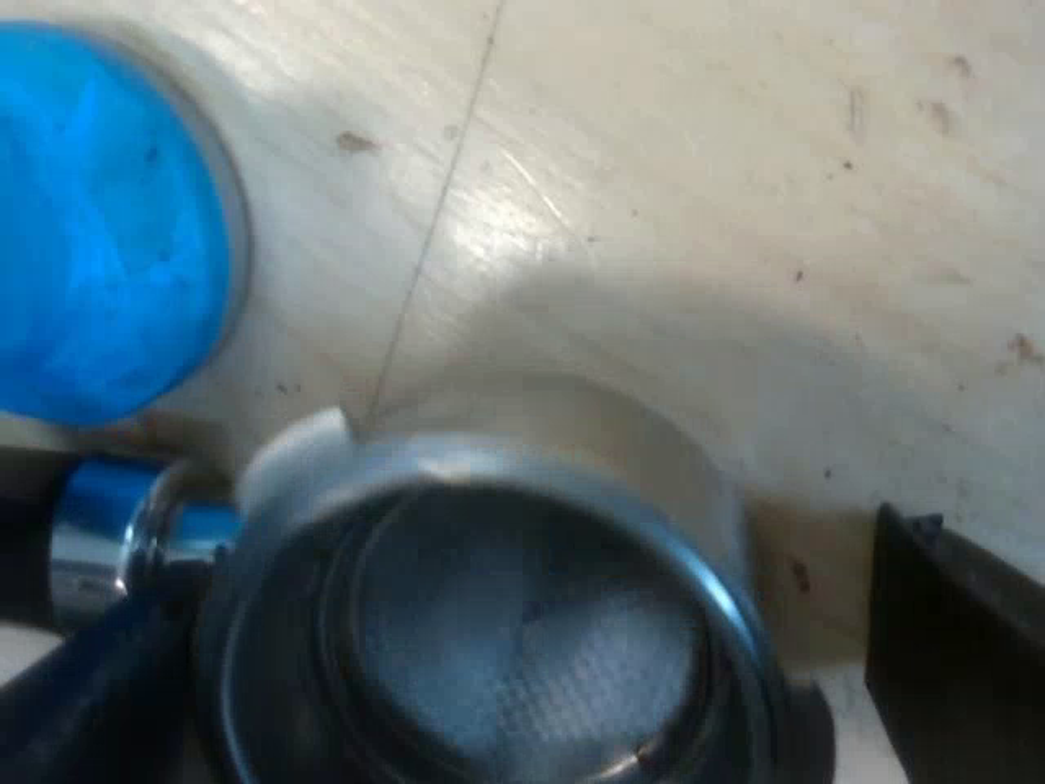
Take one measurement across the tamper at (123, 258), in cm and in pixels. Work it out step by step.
True size ~ 4.2 cm
Endpoints: (123, 62), (123, 415)
Size in the image = 415 - 62 = 353 px
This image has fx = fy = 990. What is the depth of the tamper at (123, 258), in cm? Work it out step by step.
Distance from the camera = focal length * true size / size in the image = 990 * 4.2 / 353 = 11.8 cm
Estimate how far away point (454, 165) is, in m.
0.12
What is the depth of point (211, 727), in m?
0.10
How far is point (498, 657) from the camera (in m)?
0.12
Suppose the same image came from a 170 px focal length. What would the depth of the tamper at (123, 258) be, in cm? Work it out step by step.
Distance from the camera = focal length * true size / size in the image = 170 * 4.2 / 353 = 2.0 cm
